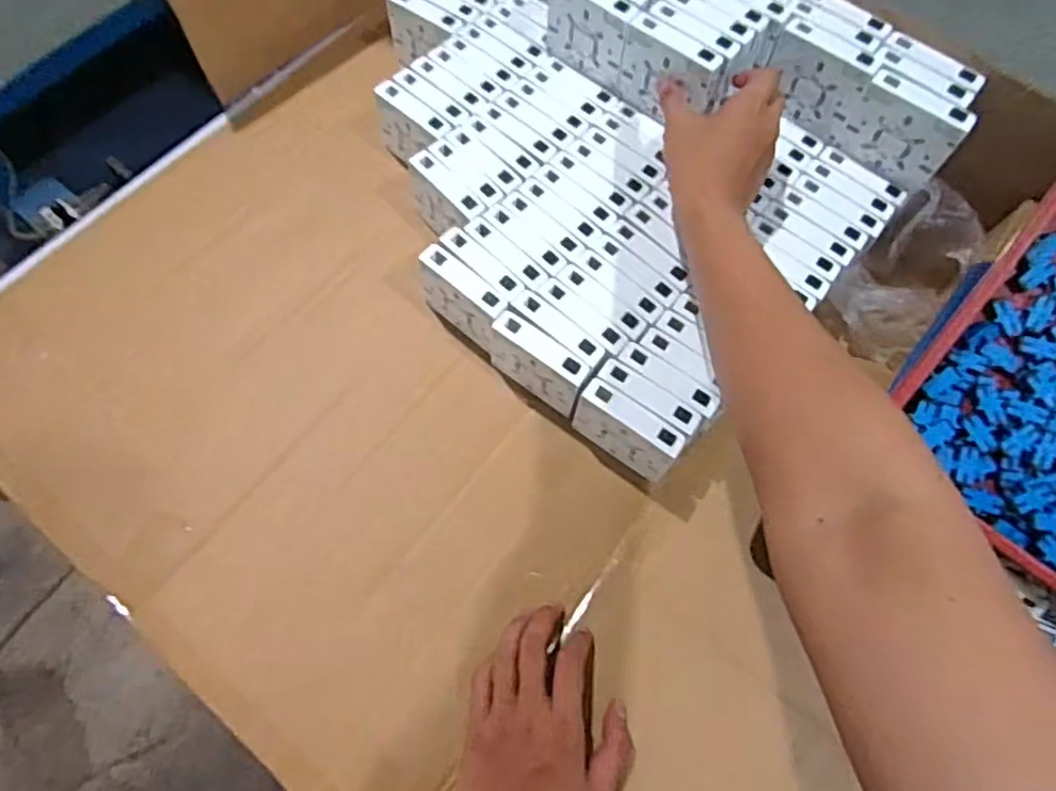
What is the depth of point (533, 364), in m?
0.579
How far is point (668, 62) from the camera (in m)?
0.615
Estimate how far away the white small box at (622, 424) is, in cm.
56.7
